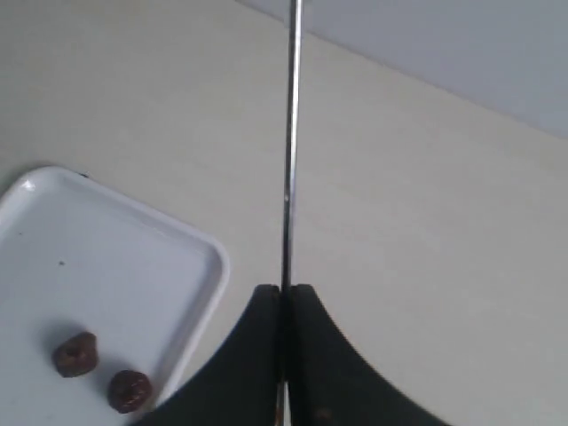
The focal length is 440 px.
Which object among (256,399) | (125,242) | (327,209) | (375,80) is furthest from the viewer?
(375,80)

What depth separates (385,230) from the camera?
0.374 meters

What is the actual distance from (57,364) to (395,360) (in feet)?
0.776

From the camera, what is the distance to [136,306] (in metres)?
0.328

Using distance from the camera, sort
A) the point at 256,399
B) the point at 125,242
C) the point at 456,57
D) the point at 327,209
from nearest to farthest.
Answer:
1. the point at 256,399
2. the point at 125,242
3. the point at 327,209
4. the point at 456,57

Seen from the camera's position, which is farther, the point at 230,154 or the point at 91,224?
the point at 230,154

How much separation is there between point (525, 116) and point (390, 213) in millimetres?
180

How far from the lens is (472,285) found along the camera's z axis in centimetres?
35.4

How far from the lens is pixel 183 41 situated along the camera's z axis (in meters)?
0.465

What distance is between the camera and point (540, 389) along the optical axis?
318 mm

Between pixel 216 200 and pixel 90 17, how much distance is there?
26.1cm

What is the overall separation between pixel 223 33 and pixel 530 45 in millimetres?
296

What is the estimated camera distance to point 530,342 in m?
0.334

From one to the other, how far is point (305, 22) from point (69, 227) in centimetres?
31.6

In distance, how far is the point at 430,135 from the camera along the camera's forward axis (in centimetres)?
42.7

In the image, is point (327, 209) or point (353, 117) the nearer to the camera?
point (327, 209)

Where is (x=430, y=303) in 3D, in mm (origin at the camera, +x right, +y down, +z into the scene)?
(116, 84, 346)

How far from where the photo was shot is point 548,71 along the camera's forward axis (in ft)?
1.262

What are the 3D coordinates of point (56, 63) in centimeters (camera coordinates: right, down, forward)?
(-22.4, -13.1, 43.7)

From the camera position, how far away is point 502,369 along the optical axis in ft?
1.062

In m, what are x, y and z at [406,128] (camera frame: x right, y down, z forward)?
(0.122, -0.066, 0.430)

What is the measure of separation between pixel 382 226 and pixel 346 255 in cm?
4.3
